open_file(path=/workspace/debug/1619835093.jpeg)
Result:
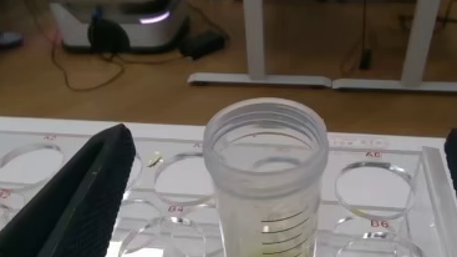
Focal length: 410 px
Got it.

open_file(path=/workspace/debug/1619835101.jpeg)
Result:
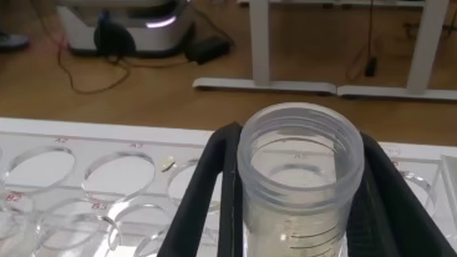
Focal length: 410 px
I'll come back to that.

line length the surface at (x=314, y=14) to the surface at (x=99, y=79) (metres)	1.22
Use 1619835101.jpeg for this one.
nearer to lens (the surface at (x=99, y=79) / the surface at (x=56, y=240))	surface at (x=56, y=240)
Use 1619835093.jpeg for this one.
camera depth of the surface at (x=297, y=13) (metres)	2.25
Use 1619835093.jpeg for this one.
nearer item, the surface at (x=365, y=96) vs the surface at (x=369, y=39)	surface at (x=365, y=96)
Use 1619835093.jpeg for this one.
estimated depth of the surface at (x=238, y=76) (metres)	1.70
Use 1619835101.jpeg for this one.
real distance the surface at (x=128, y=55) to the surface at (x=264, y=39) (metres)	0.79
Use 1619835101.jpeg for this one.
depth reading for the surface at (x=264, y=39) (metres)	1.53
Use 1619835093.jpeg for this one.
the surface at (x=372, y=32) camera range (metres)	1.98
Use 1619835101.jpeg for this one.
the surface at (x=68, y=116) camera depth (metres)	1.66
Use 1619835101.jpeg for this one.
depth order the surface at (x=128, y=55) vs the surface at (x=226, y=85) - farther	surface at (x=128, y=55)
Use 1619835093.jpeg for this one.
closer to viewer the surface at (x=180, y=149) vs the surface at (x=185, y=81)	surface at (x=180, y=149)
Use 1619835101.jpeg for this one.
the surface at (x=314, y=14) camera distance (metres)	2.30
